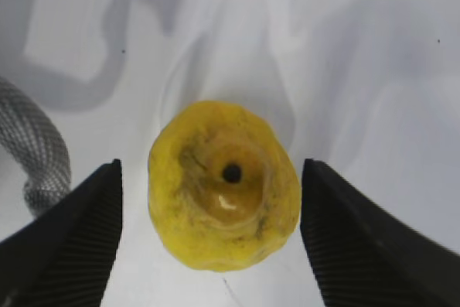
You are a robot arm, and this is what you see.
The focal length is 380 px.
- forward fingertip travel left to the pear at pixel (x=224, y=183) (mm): 9
